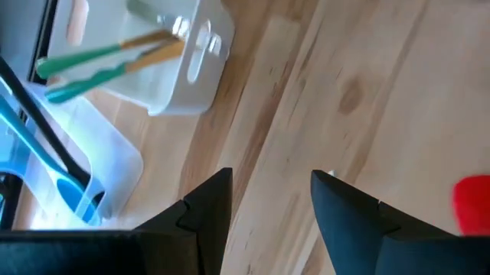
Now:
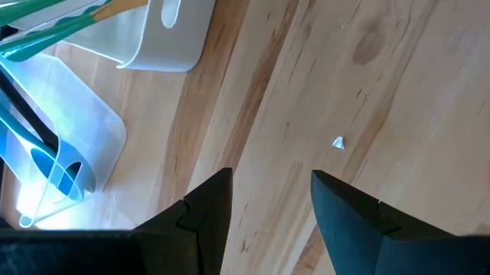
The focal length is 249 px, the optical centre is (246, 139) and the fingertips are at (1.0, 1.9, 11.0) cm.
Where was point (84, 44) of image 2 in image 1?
[116, 91]
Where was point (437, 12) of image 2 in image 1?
[401, 75]
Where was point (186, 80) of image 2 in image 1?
[199, 120]
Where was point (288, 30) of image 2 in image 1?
[287, 82]
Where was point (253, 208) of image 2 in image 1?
[258, 235]
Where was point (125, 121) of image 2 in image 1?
[143, 155]
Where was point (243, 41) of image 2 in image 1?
[249, 90]
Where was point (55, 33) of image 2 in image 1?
[92, 82]
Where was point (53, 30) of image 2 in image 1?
[91, 78]
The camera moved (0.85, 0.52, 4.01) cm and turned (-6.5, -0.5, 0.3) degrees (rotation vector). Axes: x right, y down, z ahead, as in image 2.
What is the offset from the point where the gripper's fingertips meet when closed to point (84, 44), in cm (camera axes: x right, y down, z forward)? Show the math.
Same point in image 1: (116, 91)
Lens distortion: small
Corrected for the turn = (116, 91) rotated by (6.5, 0.5, -0.3) degrees = (115, 62)
Parallax in x = 115 - 84 = 31 px
Pixels from centre = 115 - 246 = -131 px
Depth = (focal length · move right - pixels from centre · move ahead) / parallax = (249 · 0.85 - (-131) · 4.01) / 31 = (211.65 - (-525.31)) / 31 = 736.96 / 31 = 23.8 cm
Right of the camera ≈ -15.7 cm
Down from the camera ≈ -9.2 cm
Offset = (right, down, depth) - fingertips = (-15.7, -9.2, 23.8) - (1.0, 1.9, 11.0) = (-16.7, -11.1, 12.8) cm
Between the fingers? no
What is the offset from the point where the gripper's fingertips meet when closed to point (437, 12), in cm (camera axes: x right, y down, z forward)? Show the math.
Same point in image 1: (401, 75)
Lens distortion: small
Corrected for the turn = (401, 75) rotated by (6.5, 0.5, -0.3) degrees = (409, 43)
Parallax in y = 43 - 12 = 31 px
Pixels from centre = 43 - 139 = -96 px
Depth = (focal length · move down - pixels from centre · move ahead) / parallax = (249 · 0.52 - (-96) · 4.01) / 31 = (129.48 - (-384.96)) / 31 = 514.44 / 31 = 16.6 cm
Right of the camera ≈ 12.9 cm
Down from the camera ≈ -8.6 cm
Offset = (right, down, depth) - fingertips = (12.9, -8.6, 16.6) - (1.0, 1.9, 11.0) = (11.9, -10.5, 5.6) cm
Between the fingers? no
